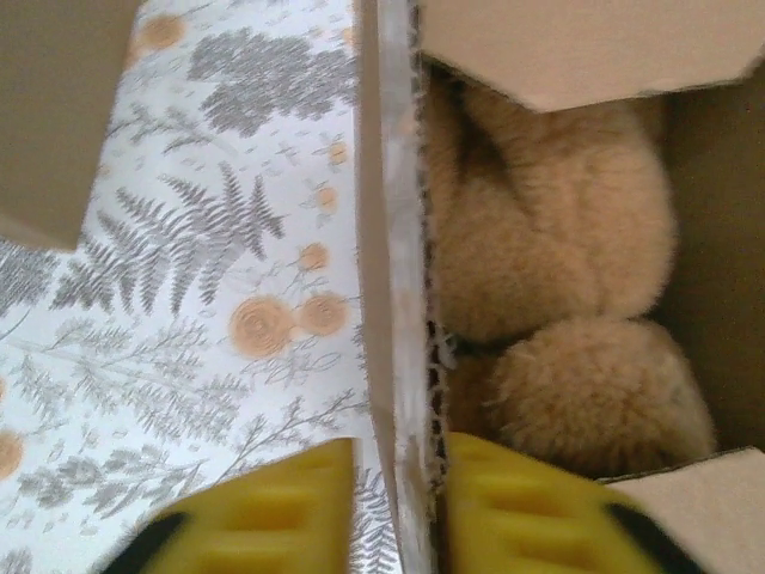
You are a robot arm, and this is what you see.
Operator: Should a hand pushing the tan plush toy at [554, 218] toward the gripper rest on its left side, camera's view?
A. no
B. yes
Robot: A
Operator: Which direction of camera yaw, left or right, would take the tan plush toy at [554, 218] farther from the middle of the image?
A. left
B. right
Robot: A
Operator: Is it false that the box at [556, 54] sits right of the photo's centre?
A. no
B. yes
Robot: A
